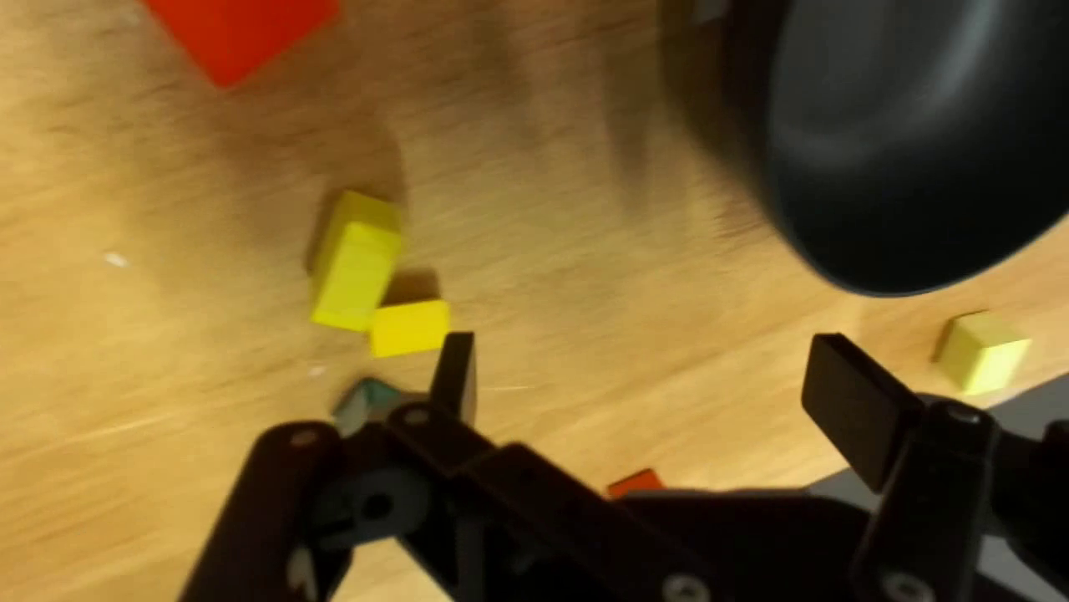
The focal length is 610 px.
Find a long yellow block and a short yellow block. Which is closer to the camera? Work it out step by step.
Long yellow block: at (354, 263), depth ≈ 19.8 cm
Short yellow block: at (410, 328), depth ≈ 22.3 cm
Depths: 19.8 < 22.3
Closer to the camera: long yellow block
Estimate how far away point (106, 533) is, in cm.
24.7
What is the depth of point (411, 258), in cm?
22.7
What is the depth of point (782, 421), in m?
0.352
